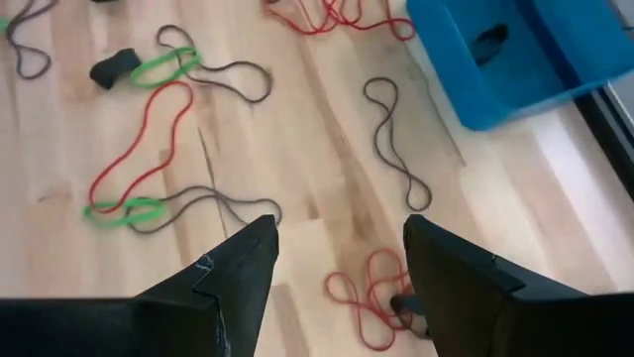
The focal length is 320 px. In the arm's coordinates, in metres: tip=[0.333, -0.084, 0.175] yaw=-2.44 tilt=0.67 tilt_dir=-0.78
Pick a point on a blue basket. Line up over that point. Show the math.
Blue basket: pixel (567, 51)
Where the gripper would land: (341, 259)
Error right in the image ≈ 0.217 m
Error up in the image ≈ 0.191 m
Image right, in the arm's axes = (cos(yaw), sin(yaw)) = (cos(-2.44), sin(-2.44)) = (-0.764, -0.645)
Image up, in the arm's axes = (-sin(yaw), cos(yaw)) = (0.645, -0.764)
Move = error right · image right + error up · image up = 0.217 · (-0.764, -0.645) + 0.191 · (0.645, -0.764) = (-0.043, -0.286) m
Goal = tip + move = (0.333, -0.084) + (-0.043, -0.286) = (0.290, -0.370) m
Distance to move = √((-0.043)² + (-0.286)²) = 0.289 m
Lined up already (within 0.02 m)? 0.289 ≥ 0.02, so no
